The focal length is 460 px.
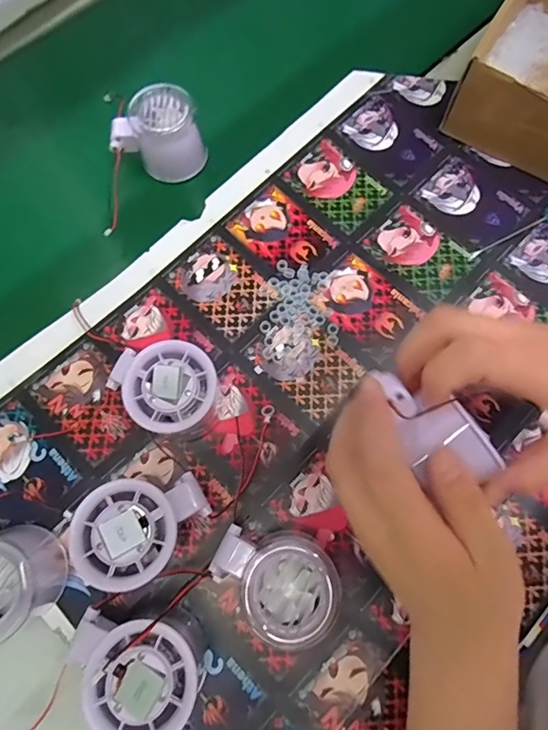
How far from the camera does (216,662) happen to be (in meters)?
0.29

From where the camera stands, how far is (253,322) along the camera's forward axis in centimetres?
36.0

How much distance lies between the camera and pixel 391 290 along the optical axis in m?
0.36

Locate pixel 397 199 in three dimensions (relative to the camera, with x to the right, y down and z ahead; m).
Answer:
(0.105, -0.142, 0.390)

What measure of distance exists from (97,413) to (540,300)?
35.0cm

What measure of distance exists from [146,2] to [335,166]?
0.45 meters

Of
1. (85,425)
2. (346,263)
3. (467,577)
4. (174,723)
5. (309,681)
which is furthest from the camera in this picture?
(346,263)

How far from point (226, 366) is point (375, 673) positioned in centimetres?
22.4

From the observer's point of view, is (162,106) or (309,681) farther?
(162,106)

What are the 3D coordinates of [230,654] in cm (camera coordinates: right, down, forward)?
(-2.8, 18.4, 29.5)

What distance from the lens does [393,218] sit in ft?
1.26

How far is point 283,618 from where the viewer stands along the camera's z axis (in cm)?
26.3

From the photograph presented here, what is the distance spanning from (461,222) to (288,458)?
0.24 meters

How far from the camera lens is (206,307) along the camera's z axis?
36.4cm

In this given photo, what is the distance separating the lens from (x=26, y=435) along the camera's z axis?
332 mm

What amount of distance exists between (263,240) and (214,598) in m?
0.27

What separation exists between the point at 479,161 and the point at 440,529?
0.33m

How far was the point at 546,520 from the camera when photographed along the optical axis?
1.018ft

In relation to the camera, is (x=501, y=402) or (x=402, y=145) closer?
(x=501, y=402)

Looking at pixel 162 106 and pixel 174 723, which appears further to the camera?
pixel 162 106

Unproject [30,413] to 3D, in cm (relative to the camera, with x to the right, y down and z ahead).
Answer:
(-17.9, 3.5, 33.7)

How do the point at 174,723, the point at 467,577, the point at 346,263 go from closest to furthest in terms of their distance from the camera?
the point at 467,577, the point at 174,723, the point at 346,263

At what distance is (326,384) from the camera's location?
13.57 inches
